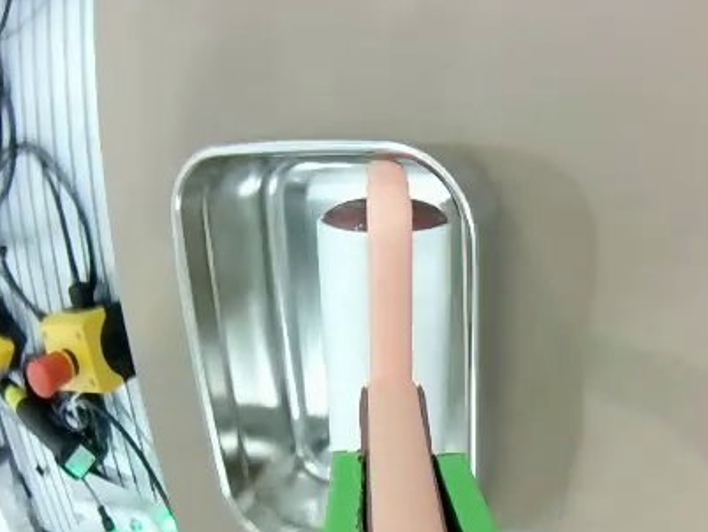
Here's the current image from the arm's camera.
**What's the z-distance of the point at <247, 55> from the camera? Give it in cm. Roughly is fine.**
29 cm.

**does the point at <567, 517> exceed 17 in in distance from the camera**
No.

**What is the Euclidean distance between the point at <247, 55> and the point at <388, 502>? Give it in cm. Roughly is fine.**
23 cm.

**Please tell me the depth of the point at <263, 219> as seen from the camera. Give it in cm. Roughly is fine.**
30 cm.

